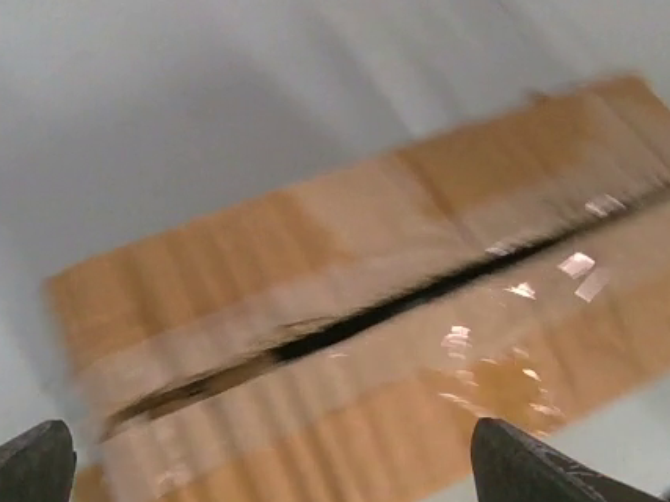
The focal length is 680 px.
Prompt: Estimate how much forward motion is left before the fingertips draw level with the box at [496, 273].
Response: 11.7 cm more.

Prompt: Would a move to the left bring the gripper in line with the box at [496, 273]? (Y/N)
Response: N

